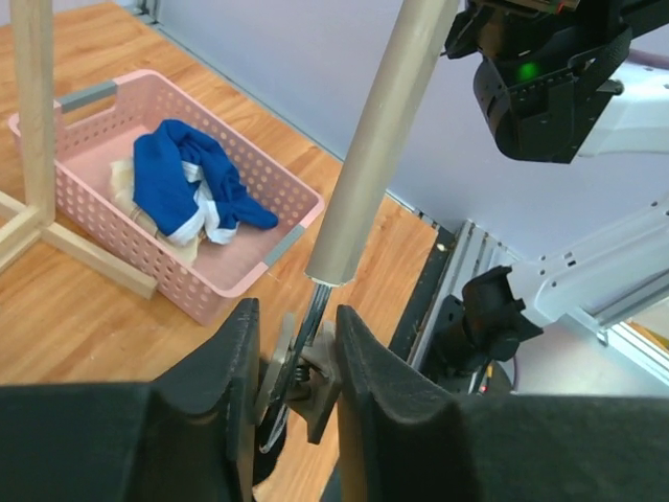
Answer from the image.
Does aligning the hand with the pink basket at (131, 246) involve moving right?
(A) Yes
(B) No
B
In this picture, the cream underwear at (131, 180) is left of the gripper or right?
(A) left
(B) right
A
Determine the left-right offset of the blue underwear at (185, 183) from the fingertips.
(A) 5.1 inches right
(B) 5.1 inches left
B
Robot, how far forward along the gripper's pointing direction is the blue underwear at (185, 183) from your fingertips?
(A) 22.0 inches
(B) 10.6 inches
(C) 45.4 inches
B
